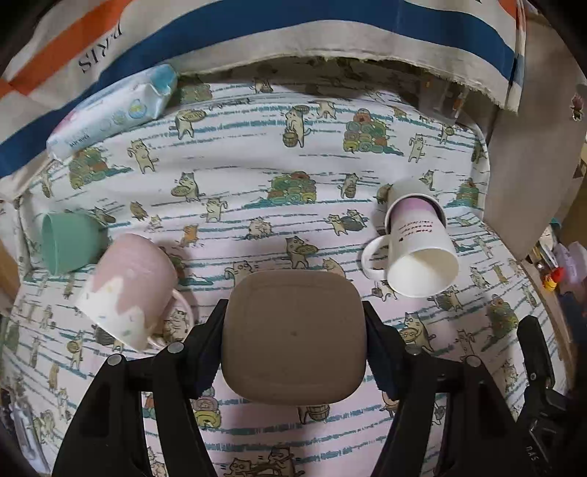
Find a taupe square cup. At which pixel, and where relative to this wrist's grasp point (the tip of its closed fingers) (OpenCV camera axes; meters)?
[295,337], offset (0.002, 0.003, -0.044)

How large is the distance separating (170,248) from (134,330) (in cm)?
14.4

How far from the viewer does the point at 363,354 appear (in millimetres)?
85

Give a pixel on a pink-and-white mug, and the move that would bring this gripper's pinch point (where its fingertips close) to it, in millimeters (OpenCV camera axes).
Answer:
(128, 286), offset (-131, -1, 14)

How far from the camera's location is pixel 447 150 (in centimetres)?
30.7

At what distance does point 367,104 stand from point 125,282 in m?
0.346

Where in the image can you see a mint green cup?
(66, 241)

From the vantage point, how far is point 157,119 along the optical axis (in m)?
0.209

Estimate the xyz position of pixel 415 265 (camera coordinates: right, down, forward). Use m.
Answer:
(0.149, 0.025, 0.245)

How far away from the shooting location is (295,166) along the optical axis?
0.950ft

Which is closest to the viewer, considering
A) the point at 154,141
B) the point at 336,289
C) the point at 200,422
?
the point at 336,289

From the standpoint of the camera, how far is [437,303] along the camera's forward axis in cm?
21.6

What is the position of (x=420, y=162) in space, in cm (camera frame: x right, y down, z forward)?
(21.3, -13.7, 31.4)

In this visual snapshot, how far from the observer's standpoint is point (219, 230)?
0.289m

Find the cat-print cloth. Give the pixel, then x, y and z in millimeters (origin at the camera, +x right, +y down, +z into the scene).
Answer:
[256, 176], at (-49, -94, 295)

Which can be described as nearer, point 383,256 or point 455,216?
point 383,256

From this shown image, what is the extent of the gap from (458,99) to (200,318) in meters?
0.464

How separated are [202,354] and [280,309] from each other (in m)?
0.038

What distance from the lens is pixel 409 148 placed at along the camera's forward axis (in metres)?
0.294

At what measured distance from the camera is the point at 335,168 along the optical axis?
303 millimetres

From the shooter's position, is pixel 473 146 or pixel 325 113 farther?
pixel 473 146
